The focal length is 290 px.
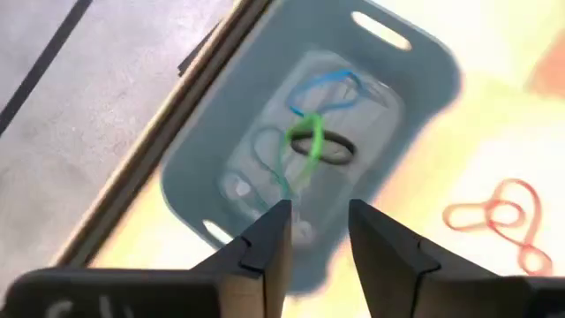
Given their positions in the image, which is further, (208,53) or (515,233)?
(208,53)

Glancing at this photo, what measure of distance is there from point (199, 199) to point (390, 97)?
0.193 meters

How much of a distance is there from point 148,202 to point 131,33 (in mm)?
1278

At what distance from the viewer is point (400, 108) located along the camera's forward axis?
0.863 feet

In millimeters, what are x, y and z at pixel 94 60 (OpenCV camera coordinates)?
(-870, -463, 1288)

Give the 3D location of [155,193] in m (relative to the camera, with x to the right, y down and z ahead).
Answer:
(-0.133, 0.032, 0.293)

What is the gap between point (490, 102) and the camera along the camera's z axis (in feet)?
0.840

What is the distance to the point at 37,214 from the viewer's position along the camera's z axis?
48.60 inches

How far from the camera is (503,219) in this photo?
245 millimetres

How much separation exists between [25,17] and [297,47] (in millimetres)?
1815

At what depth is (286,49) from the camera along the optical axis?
25.3 centimetres

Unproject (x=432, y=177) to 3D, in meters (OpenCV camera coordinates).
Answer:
(0.133, 0.014, 0.257)

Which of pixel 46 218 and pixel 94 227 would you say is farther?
pixel 46 218

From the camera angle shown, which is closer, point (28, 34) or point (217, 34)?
point (217, 34)

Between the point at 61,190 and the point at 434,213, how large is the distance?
147.7cm

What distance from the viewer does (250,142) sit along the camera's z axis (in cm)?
27.9

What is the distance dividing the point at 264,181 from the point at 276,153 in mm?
30

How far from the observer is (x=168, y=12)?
1252 millimetres

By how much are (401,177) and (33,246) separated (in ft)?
5.163

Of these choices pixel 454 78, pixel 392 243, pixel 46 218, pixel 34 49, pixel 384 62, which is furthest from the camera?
pixel 34 49

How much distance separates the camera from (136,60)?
4.083 ft

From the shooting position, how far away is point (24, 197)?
1.253m

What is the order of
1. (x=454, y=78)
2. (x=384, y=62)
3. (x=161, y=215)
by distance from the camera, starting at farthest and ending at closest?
(x=161, y=215), (x=384, y=62), (x=454, y=78)
